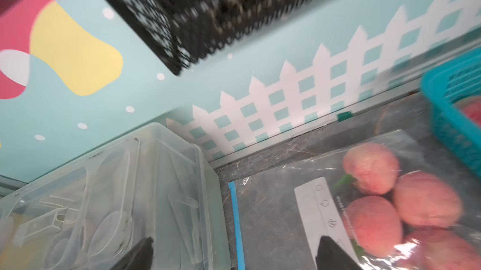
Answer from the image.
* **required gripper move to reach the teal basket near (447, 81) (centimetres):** right: 32, then up: 3, then forward: 23
